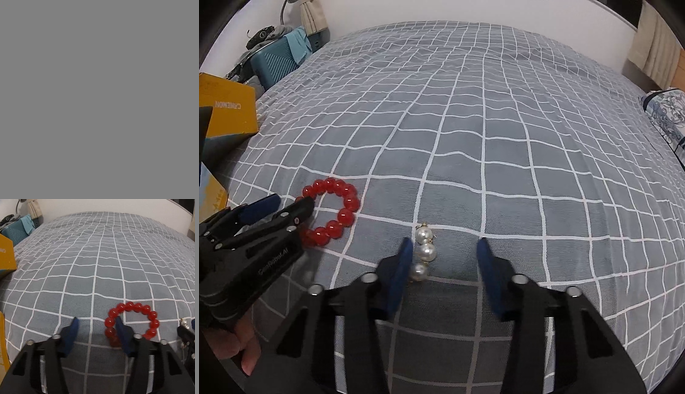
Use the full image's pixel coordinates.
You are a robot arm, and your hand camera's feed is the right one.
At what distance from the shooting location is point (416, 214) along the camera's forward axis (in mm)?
130

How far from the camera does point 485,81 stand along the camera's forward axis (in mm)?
301

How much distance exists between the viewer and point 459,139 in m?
0.184

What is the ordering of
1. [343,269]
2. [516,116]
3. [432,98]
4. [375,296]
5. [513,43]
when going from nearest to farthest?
[375,296] → [343,269] → [516,116] → [432,98] → [513,43]

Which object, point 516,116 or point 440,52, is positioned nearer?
point 516,116

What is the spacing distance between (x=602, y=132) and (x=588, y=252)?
0.264 metres

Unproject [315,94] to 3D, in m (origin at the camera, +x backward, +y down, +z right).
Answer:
(-0.298, -0.236, -0.302)

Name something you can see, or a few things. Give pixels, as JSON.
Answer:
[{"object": "bracelet", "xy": [344, 212]}]

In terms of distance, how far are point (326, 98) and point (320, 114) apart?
87 millimetres

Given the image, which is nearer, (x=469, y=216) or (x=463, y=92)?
(x=469, y=216)

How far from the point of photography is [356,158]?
165mm

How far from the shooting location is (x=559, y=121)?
23.1 cm

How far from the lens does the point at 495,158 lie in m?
0.169

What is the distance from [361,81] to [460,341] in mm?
447

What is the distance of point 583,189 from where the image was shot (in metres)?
0.149

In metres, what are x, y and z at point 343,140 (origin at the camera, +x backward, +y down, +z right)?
(-0.181, -0.064, -0.118)

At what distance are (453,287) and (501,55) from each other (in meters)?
0.622

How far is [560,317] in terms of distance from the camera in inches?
2.18
